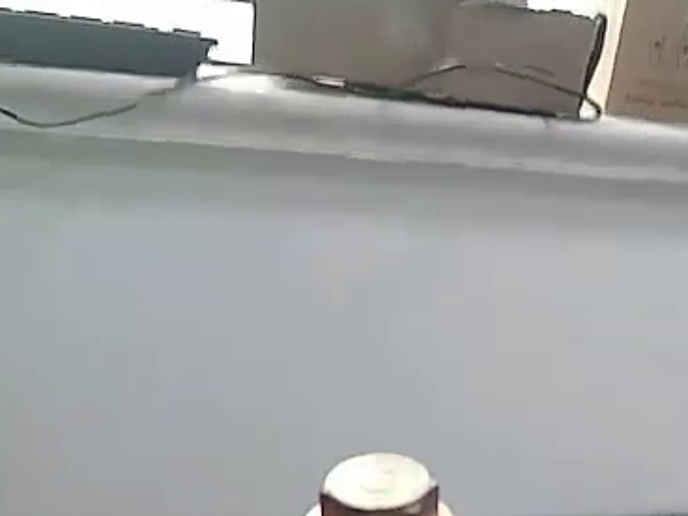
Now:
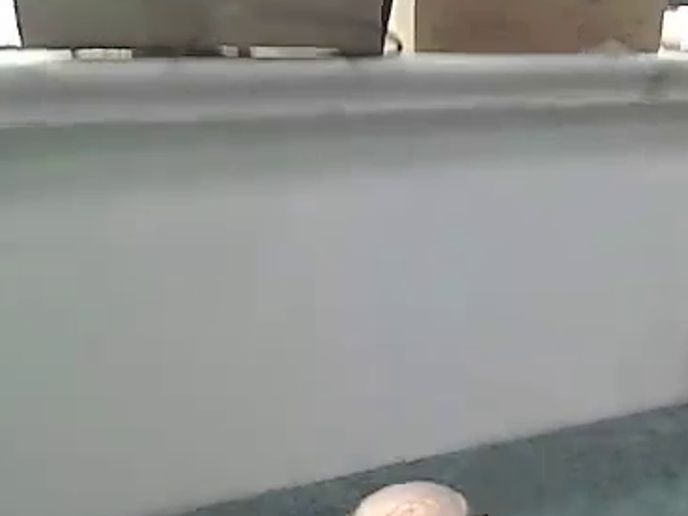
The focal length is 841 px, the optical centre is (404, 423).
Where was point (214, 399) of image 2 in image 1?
[355, 421]
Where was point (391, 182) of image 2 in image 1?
[560, 246]
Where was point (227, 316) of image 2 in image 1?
[382, 347]
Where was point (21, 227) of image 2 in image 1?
[220, 239]
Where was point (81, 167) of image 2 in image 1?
[282, 194]
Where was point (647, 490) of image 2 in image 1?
out of view
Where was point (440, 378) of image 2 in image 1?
[570, 438]
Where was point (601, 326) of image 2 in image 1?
out of view
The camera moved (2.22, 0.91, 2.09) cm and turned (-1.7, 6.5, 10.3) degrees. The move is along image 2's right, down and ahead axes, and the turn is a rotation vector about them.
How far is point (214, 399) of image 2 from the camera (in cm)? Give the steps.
In image 1: (355, 421)
Lens distortion: small
Without the rotation = (355, 421) rotated by (1.7, -6.5, -10.3) degrees = (257, 414)
Shift in x = 257 - 214 = 43 px
Pixels from centre = 257 - 404 = -147 px
Depth = (focal length * move right - pixels from centre * move ahead) / shift = (841 * 2.22 - (-147) * 2.09) / 43 = (1867.02 - (-307.23)) / 43 = 2174.25 / 43 = 50.6 cm
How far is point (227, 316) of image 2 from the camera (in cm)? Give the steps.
In image 1: (382, 347)
Lens distortion: small
Without the rotation = (382, 347) rotated by (1.7, -6.5, -10.3) degrees = (270, 335)
Shift in x = 270 - 227 = 43 px
Pixels from centre = 270 - 404 = -134 px
Depth = (focal length * move right - pixels from centre * move ahead) / shift = (841 * 2.22 - (-134) * 2.09) / 43 = (1867.02 - (-280.06)) / 43 = 2147.08 / 43 = 49.9 cm
